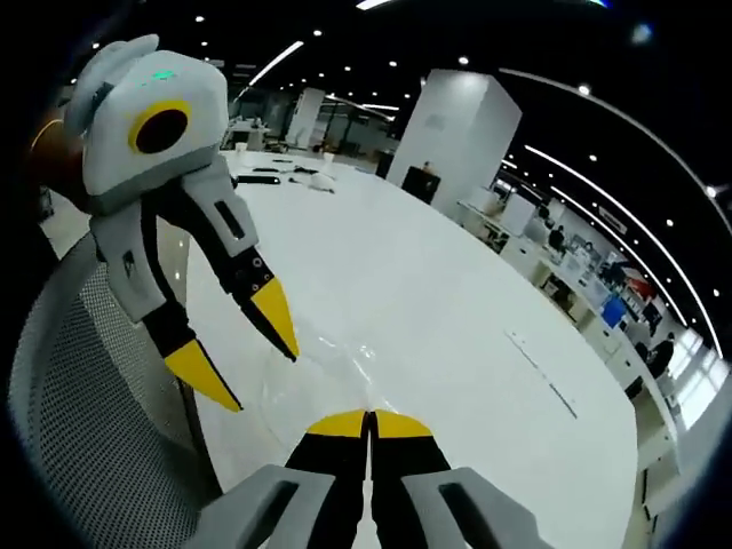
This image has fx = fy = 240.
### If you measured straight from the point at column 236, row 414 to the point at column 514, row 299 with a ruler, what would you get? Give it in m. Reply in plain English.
From the point at column 236, row 414 to the point at column 514, row 299 it is 0.806 m.

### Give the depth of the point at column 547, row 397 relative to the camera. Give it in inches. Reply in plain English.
Seen from the camera, the point at column 547, row 397 lies at a depth of 14.3 in.

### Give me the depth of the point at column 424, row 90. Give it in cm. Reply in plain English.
The point at column 424, row 90 lies at roughly 220.1 cm from the camera.

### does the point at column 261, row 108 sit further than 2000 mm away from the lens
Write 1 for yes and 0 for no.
1

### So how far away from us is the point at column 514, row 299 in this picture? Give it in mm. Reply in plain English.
The z-distance from the camera to the point at column 514, row 299 is 698 mm.

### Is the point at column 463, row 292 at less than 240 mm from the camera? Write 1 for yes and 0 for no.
0

